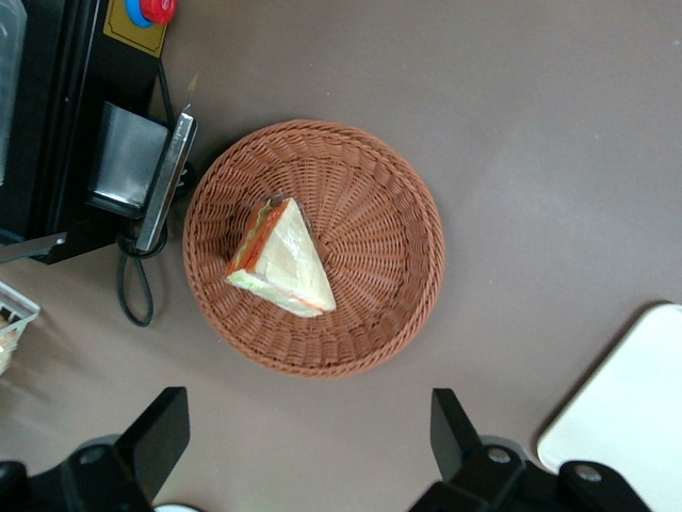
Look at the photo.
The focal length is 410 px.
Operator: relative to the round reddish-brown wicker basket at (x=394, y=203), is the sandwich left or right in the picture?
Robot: Left.
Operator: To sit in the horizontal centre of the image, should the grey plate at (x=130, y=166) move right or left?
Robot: Right.
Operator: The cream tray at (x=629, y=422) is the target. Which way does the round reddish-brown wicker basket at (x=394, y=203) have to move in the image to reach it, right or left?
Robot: Right.
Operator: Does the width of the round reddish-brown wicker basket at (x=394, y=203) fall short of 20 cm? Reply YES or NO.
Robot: NO.
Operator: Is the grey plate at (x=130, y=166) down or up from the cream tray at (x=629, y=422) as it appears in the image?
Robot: Up.
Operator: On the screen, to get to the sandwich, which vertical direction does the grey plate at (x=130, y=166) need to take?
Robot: Down.
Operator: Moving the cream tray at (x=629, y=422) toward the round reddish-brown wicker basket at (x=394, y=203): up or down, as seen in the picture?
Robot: Up.
